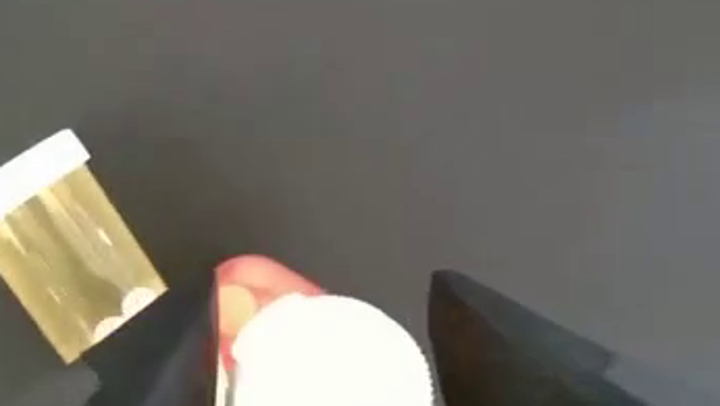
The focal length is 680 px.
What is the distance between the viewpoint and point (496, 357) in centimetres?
8.2

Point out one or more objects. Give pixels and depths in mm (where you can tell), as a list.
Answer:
- pink medicine bottle (259, 288)
- yellow bottle (57, 246): 111 mm

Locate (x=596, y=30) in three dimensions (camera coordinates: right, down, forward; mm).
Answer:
(54, -40, 166)

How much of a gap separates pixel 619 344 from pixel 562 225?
3.3cm

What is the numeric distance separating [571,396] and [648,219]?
4.64 inches

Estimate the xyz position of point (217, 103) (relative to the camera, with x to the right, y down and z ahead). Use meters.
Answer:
(-0.029, -0.020, 0.134)

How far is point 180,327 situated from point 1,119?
68mm

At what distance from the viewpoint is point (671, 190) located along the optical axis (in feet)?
0.579

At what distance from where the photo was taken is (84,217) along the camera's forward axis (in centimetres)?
11.4

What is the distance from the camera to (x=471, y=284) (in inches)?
3.95

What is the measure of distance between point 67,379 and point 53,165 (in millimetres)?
54

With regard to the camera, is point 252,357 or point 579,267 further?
point 579,267

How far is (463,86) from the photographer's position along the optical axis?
15.4cm

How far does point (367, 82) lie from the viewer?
14.6 cm

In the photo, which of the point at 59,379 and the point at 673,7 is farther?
the point at 673,7

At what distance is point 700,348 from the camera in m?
0.183

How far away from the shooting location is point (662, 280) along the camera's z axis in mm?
178

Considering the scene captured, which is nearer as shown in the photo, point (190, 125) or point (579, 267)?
point (190, 125)
